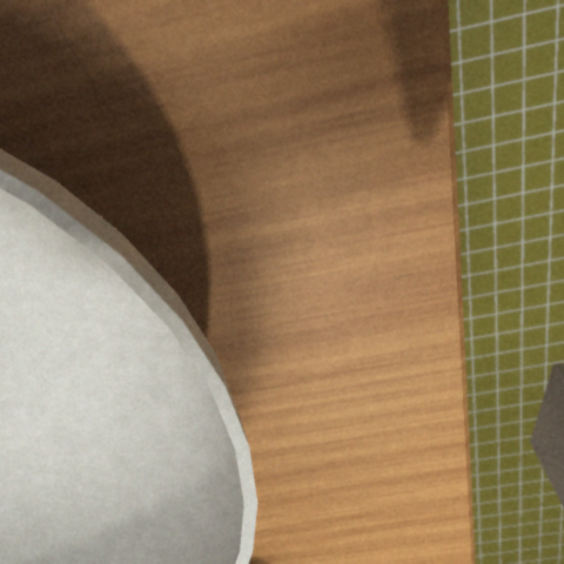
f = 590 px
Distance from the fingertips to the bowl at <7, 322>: 9 centimeters.
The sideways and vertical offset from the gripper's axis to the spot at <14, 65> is 6 centimeters left and 5 centimeters up.
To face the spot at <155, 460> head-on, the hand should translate 3 centimeters left and 6 centimeters down.
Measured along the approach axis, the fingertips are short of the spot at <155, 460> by 5 centimeters.
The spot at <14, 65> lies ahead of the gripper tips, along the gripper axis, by 6 centimeters.
